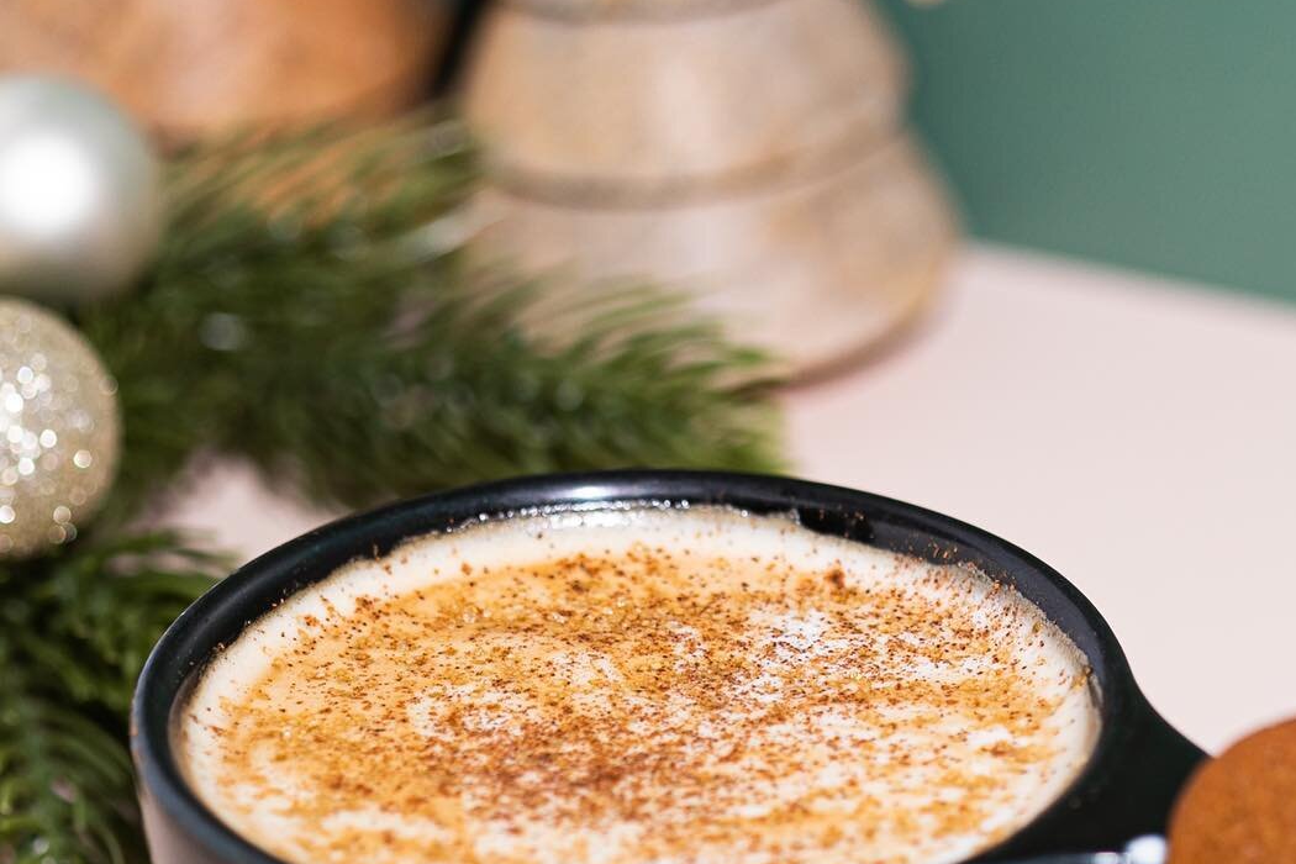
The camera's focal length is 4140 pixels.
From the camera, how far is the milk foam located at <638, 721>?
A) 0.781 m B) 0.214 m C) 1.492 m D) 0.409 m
D)
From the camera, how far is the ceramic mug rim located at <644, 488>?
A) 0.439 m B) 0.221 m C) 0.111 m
A)
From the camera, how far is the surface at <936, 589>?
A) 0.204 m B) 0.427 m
B)
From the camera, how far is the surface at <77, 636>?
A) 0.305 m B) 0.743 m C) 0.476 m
C)
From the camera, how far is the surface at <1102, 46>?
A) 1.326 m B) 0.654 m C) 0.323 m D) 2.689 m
B)
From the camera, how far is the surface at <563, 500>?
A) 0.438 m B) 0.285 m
A)
